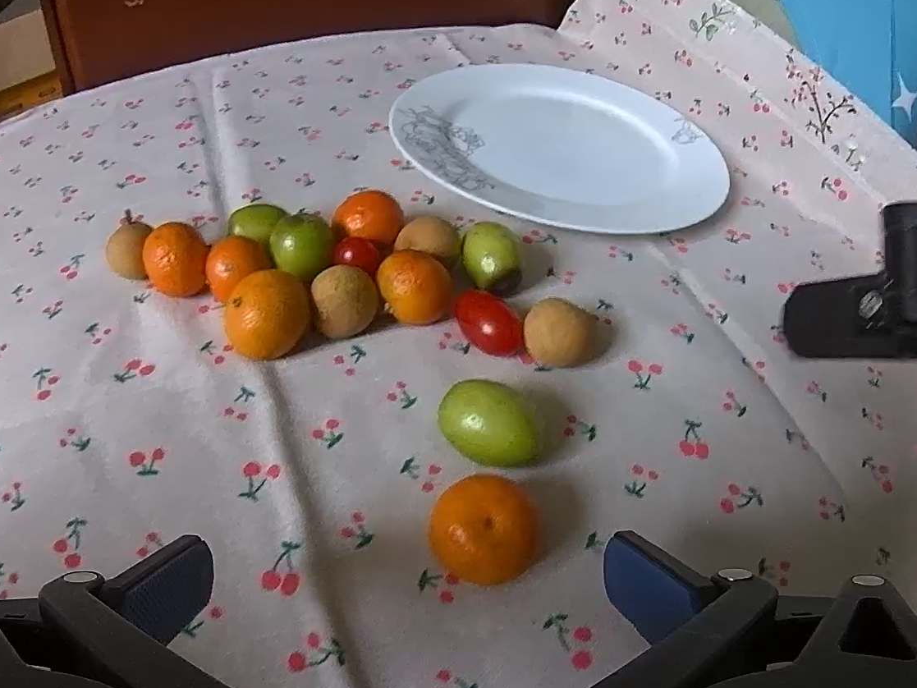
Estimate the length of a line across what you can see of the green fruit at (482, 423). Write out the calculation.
Physical size ≈ 3.3 cm
Endpoints: (437, 423), (537, 423)
Size in pixels = 537 − 437 = 100 px
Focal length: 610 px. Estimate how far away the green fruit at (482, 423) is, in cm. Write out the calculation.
Distance from the camera = focal length × physical size ÷ size in pixels = 610 × 3.3 ÷ 100 = 20.1 cm
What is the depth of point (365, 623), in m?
0.172
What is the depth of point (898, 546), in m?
0.180
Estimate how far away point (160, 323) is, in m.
0.247
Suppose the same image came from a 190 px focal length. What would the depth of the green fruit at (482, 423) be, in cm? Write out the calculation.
Distance from the camera = focal length × physical size ÷ size in pixels = 190 × 3.3 ÷ 100 = 6.3 cm
